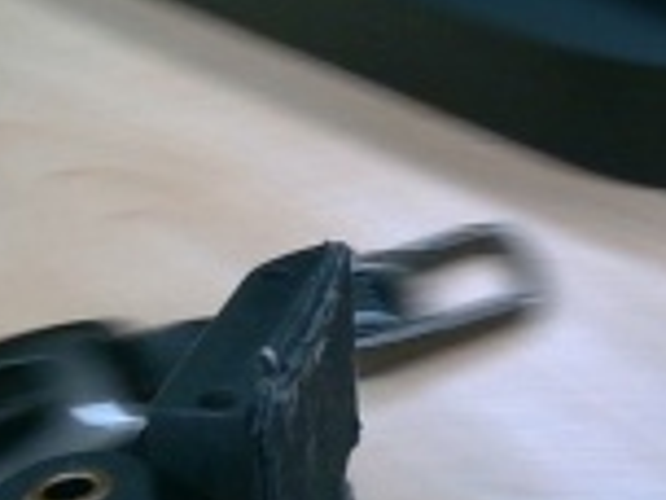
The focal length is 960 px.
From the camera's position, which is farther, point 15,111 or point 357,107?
point 15,111

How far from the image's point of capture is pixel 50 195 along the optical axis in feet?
0.691

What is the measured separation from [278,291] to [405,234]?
0.308 ft

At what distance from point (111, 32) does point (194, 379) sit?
18.5 cm

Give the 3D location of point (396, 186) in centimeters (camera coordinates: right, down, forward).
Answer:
(1.3, -1.3, 19.3)

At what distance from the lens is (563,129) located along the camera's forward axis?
7.02 inches

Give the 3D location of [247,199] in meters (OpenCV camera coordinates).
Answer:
(-0.016, -0.010, 0.198)

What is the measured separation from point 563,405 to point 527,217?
1.69 inches

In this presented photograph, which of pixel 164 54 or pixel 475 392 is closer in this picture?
pixel 475 392

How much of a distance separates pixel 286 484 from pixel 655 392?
92mm

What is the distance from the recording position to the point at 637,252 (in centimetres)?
16.9

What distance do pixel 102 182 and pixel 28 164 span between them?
0.020 meters

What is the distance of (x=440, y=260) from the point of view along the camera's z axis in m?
0.177

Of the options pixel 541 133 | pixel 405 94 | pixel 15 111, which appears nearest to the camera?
pixel 541 133

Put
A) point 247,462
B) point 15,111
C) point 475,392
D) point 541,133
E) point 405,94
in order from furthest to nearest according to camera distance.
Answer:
point 15,111 → point 405,94 → point 541,133 → point 475,392 → point 247,462

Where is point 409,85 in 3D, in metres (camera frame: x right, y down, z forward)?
(0.017, -0.034, 0.201)

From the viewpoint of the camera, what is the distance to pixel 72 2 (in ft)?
0.845

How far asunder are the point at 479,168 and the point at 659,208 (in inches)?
1.46

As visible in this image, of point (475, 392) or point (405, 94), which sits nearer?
point (475, 392)

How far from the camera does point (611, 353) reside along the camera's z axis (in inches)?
6.15

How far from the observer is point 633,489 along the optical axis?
0.457 ft

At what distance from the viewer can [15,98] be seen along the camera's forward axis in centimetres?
23.5

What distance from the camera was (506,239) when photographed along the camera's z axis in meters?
0.178
